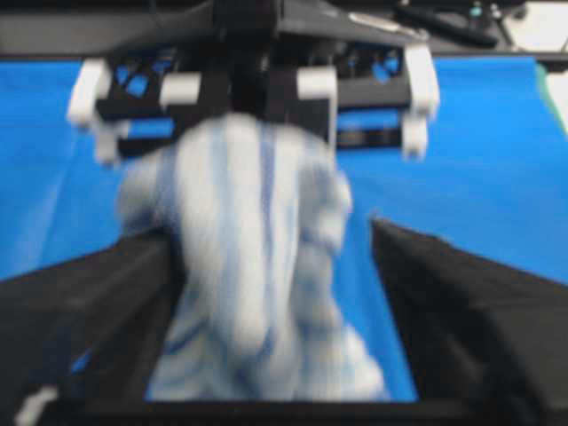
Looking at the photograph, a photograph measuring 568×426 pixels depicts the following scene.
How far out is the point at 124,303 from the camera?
0.372 ft

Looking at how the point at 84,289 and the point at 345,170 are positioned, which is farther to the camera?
the point at 345,170

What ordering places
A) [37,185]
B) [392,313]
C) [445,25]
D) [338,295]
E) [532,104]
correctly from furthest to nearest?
[445,25]
[532,104]
[37,185]
[338,295]
[392,313]

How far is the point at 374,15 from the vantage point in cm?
82.0

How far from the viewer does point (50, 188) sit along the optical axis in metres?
0.545

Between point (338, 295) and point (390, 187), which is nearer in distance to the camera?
point (338, 295)

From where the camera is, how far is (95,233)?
0.504 meters

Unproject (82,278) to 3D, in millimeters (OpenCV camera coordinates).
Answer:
(-37, 13, 108)

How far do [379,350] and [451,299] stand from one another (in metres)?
0.337

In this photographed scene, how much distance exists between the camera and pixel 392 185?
55.4cm

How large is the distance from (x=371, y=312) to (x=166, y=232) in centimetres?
33.2

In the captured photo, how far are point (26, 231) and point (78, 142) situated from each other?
128 mm

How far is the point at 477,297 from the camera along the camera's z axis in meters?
0.097

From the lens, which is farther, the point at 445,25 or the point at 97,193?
the point at 445,25

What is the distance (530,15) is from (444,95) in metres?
0.287

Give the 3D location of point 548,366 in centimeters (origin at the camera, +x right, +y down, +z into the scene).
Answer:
(4.3, 2.5, 8.8)

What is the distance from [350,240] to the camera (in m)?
0.503

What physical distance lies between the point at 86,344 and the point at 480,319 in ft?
0.216

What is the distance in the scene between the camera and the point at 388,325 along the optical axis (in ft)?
1.448

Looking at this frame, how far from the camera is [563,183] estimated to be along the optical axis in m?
0.557

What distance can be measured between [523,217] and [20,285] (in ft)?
1.656

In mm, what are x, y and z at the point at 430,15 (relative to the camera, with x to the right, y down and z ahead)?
(224, -277, 806)

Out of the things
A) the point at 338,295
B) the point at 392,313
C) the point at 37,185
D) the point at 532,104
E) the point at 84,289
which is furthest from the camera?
the point at 532,104
